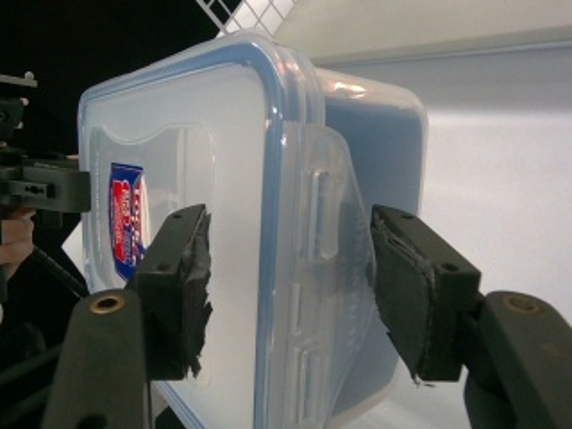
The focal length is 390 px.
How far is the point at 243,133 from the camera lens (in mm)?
91

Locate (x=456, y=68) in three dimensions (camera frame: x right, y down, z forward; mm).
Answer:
(112, -96, 264)

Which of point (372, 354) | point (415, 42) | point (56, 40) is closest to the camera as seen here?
point (372, 354)

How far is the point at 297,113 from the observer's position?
80 millimetres

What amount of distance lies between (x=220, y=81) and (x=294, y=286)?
5.3 centimetres

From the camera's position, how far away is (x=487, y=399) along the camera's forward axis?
68mm

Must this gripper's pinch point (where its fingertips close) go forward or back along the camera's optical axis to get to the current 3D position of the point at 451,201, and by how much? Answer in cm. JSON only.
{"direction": "forward", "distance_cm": 10.5}

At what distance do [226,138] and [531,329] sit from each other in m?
0.07

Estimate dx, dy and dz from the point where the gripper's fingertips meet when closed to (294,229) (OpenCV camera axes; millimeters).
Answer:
(1, -3, -29)

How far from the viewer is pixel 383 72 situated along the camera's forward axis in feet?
1.00

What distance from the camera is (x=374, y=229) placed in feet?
0.33

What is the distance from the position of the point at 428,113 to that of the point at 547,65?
6.5 cm

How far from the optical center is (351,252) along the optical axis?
97 mm

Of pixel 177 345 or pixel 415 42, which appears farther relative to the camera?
pixel 415 42

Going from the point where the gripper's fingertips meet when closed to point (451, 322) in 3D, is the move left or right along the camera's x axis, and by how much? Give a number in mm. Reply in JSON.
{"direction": "right", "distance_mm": 31}

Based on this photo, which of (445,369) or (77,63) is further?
(77,63)

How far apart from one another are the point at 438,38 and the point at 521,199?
132mm

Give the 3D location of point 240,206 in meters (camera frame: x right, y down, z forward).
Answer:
(-0.011, -0.002, 0.094)

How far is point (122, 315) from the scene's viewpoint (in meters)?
0.06

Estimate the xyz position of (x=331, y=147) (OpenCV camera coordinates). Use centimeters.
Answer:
(1.0, -1.5, 8.7)

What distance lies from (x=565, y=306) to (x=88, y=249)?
24.5 centimetres

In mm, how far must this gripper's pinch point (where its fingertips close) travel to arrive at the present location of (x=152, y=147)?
84

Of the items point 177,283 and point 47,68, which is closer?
point 177,283

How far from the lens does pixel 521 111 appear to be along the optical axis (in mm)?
221

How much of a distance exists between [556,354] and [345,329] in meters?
0.05

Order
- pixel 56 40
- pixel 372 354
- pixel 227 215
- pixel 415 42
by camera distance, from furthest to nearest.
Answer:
pixel 56 40 > pixel 415 42 > pixel 372 354 > pixel 227 215

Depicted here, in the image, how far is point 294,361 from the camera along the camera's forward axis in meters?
0.09
